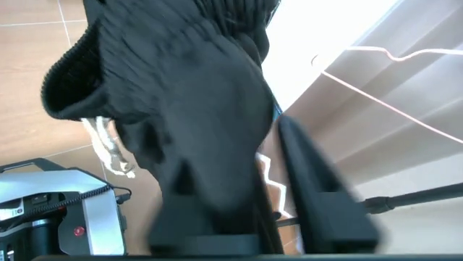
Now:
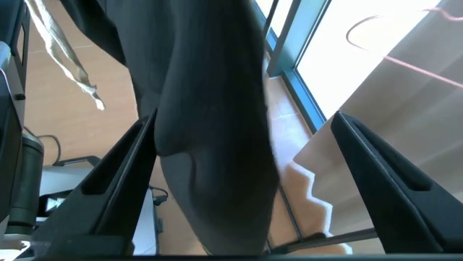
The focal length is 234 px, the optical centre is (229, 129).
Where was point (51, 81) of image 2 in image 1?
out of view
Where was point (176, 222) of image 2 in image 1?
[140, 216]
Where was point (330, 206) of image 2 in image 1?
[284, 186]
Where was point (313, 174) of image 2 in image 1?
[269, 158]
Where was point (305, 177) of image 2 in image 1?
[262, 162]
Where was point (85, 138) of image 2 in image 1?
[24, 135]
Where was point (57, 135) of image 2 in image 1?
out of view
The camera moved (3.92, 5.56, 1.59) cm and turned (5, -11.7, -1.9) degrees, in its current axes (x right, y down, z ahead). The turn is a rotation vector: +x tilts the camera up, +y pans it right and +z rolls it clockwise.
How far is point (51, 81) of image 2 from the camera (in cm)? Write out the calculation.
In image 1: out of view, so can't triangulate
Estimated depth ≈ 132.2 cm
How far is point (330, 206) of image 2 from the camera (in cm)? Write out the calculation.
In image 1: (284, 186)
Lens distortion: small
With the camera's turn undone = (284, 186) rotated by (-5, 11.7, 1.9) degrees = (338, 216)
Shift in y = 216 − 206 = 10 px
Pixels from centre = 216 − 129 = 87 px
Depth = (focal length × move down − pixels from centre × move ahead) / shift = (234 × 5.56 − 87 × 1.59) / 10 = (1301.04 − 138.33) / 10 = 1162.71 / 10 = 116.3 cm
